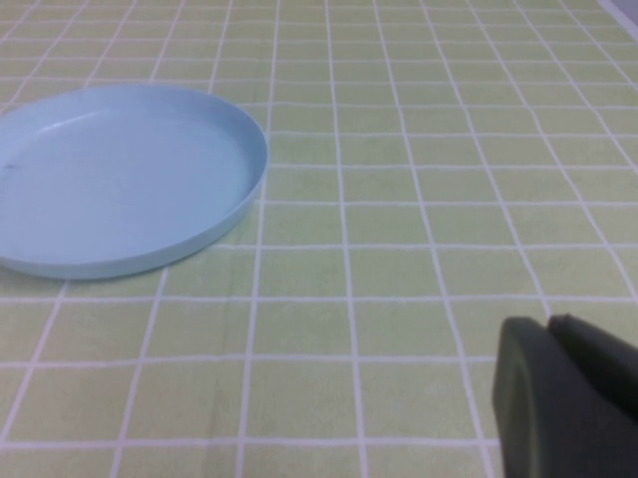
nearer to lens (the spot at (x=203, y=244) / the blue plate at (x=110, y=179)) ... the spot at (x=203, y=244)
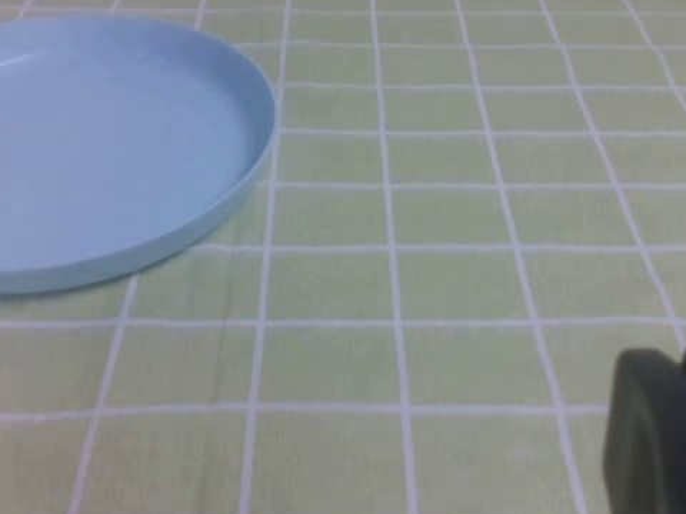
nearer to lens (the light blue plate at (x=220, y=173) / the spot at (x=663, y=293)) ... the spot at (x=663, y=293)
